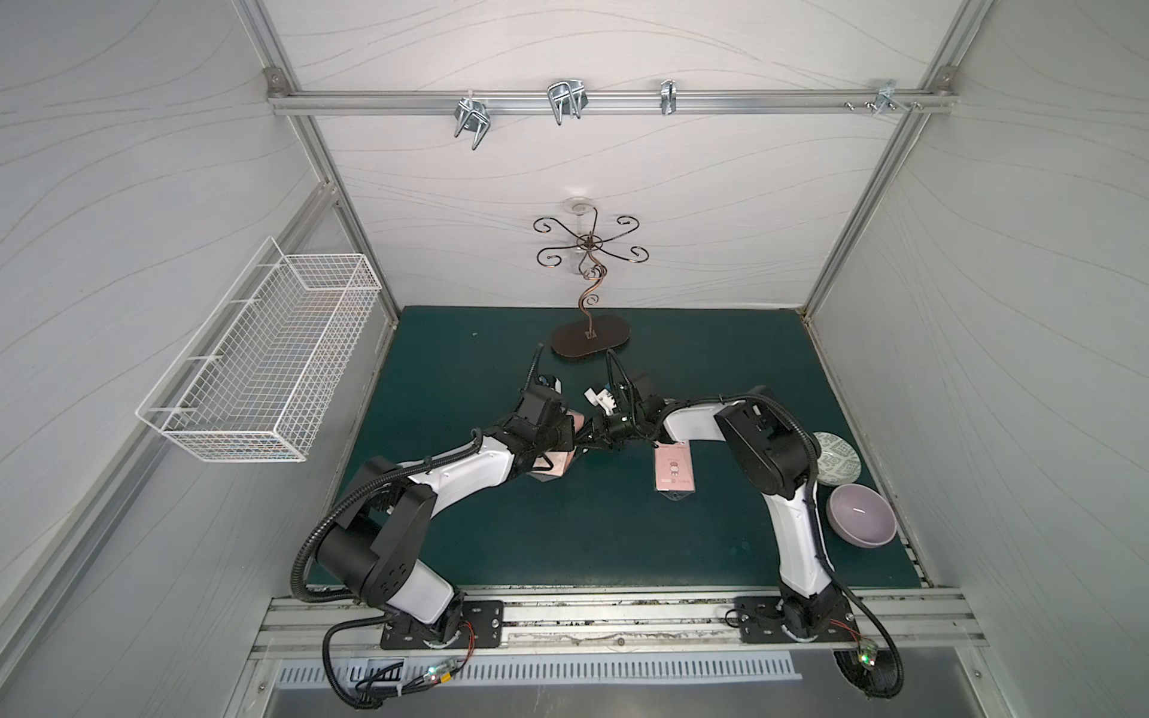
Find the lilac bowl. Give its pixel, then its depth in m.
(850, 512), 0.857 m
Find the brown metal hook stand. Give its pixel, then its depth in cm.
(584, 338), 115.9 cm
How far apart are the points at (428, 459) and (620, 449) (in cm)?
51.5
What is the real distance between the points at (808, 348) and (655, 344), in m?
0.412
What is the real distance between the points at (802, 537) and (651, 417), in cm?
31.7
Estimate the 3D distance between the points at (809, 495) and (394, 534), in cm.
51.3
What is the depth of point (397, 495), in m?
0.494
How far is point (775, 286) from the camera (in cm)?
122.6
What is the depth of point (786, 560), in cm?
64.9
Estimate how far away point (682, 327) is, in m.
1.200
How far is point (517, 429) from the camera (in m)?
0.718
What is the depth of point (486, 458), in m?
0.595
